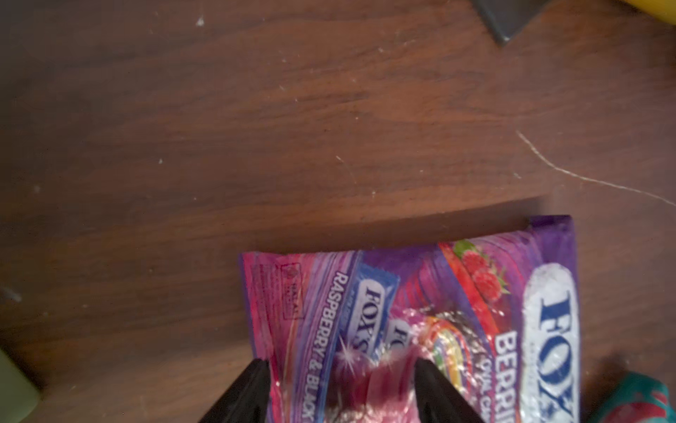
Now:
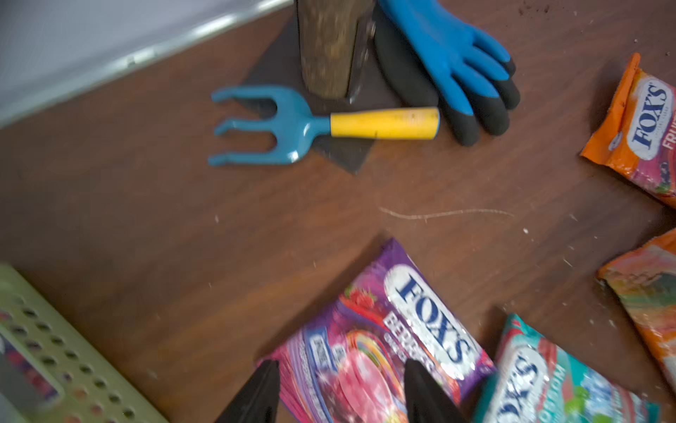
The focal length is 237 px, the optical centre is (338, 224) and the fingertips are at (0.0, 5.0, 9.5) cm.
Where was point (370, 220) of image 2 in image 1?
[498, 147]
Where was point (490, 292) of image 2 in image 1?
[621, 332]
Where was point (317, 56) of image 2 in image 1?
out of view
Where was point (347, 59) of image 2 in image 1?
out of view
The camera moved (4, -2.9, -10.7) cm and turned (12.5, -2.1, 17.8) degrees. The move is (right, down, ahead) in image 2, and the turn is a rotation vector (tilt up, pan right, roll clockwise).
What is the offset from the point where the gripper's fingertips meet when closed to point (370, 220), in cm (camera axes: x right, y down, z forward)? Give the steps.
Match in image 1: (498, 147)
Lens distortion: small
Without the rotation = (498, 147) rotated by (-12.5, 2.1, -17.8) degrees = (477, 156)
Disparity in x = 477 − 370 = 107 px
Pixels from centre = 477 − 338 = 139 px
Depth = (focal length × move right − pixels from centre × move ahead) / disparity = (237 × 4 − 139 × (-10.7)) / 107 = (948 − (-1487.3)) / 107 = 2435.3 / 107 = 22.8 cm
Right of the camera = (x − centre x) × depth / focal length = (370 − 338) × 22.8 / 237 = 3.1 cm
Down from the camera = (y − centre y) × depth / focal length = (220 − 224) × 22.8 / 237 = -0.4 cm
From the fingertips = (right, down, depth) − fingertips = (3.1, -0.4, 22.8) − (0.0, 5.0, 9.5) = (3.1, -5.4, 13.3) cm
Between the fingers? no
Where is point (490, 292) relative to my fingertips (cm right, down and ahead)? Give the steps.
Match in image 1: (621, 332)
Lens distortion: small
Without the rotation = (621, 332) rotated by (-12.5, 2.1, -17.8) degrees = (702, 296)
Disparity in x = 702 − 490 = 212 px
Pixels from centre = 702 − 338 = 364 px
Depth = (focal length × move right − pixels from centre × move ahead) / disparity = (237 × 4 − 364 × (-10.7)) / 212 = (948 − (-3894.8)) / 212 = 4842.8 / 212 = 22.8 cm
Right of the camera ≈ 14.7 cm
Down from the camera ≈ 6.1 cm
From the fingertips = (right, down, depth) − fingertips = (14.7, 6.1, 22.8) − (0.0, 5.0, 9.5) = (14.7, 1.1, 13.3) cm
Between the fingers? no
